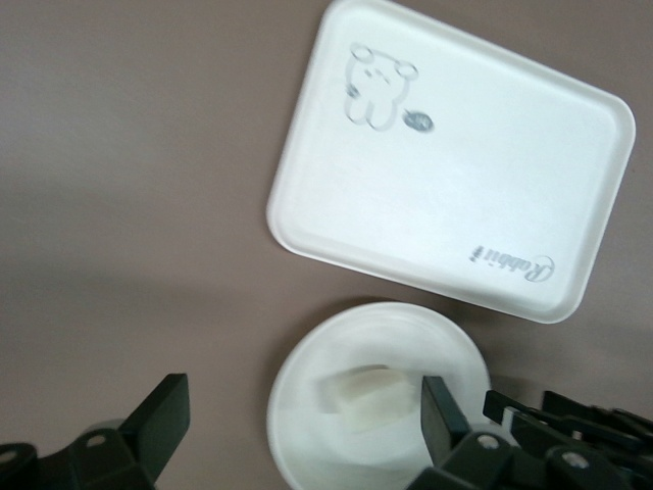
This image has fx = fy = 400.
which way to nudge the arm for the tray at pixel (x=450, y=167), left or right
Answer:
right
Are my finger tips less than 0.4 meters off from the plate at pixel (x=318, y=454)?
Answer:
yep
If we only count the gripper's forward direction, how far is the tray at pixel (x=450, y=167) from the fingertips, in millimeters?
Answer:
200
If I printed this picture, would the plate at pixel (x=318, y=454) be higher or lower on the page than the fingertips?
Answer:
lower
